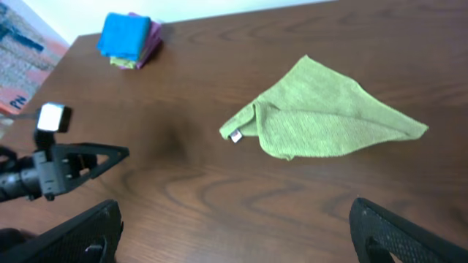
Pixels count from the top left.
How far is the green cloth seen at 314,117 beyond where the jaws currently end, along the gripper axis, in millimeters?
352 mm
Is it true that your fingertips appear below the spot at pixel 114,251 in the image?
No
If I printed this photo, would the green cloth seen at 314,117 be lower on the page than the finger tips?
No
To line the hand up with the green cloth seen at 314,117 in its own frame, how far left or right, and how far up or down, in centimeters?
Right by 16 cm, down by 9 cm
